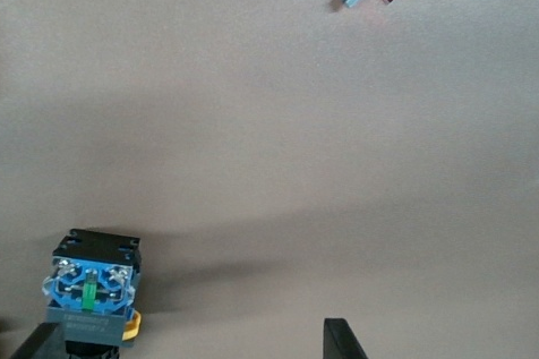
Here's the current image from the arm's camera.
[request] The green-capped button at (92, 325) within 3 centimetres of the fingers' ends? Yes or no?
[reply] No.
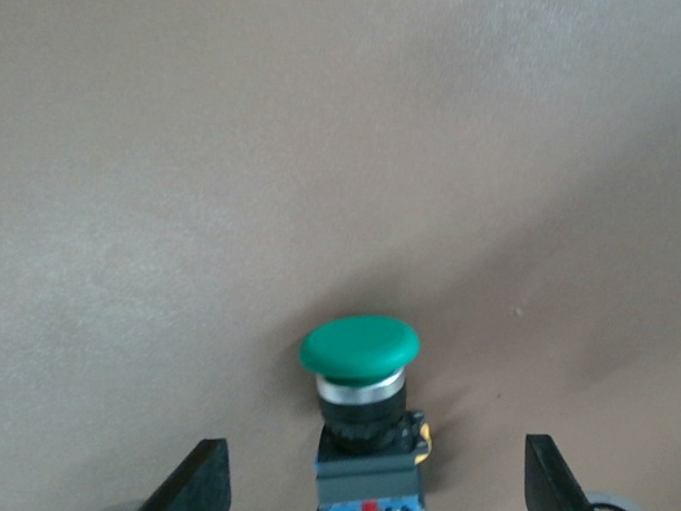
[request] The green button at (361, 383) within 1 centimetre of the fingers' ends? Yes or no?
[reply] No.
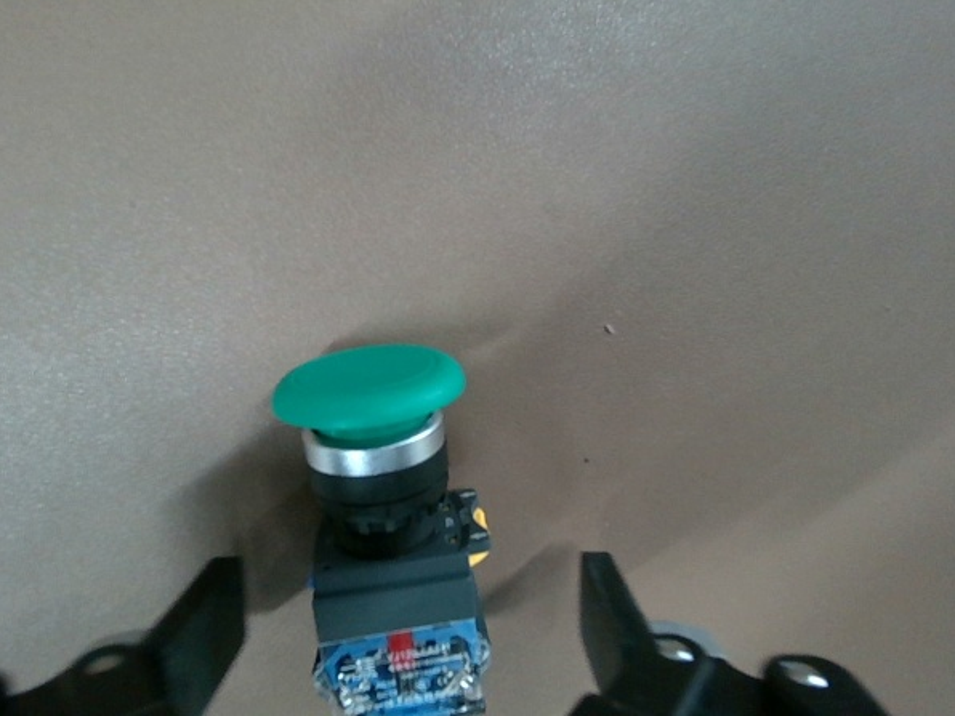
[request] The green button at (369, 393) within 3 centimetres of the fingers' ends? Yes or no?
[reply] No.
